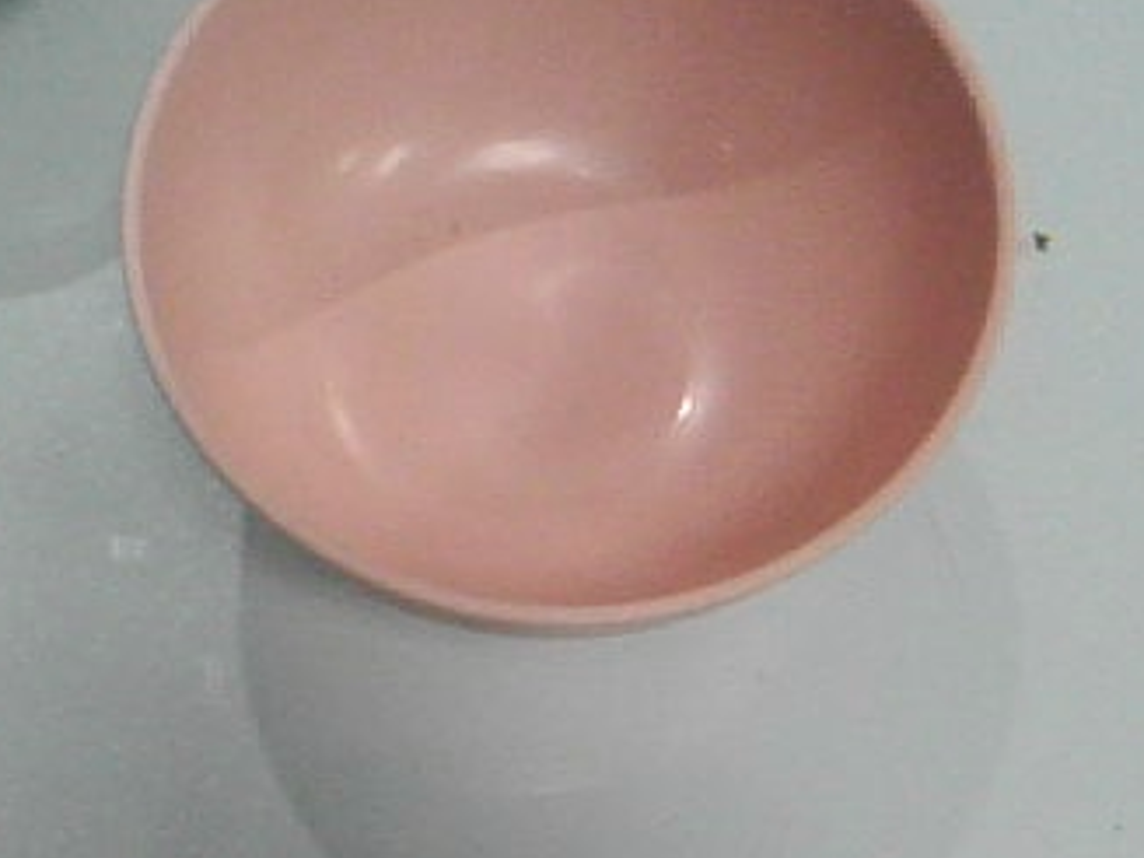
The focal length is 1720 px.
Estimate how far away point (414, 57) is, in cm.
31.0
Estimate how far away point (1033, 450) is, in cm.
31.3
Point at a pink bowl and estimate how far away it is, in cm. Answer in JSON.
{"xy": [572, 201], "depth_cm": 31.7}
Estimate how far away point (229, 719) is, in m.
0.304
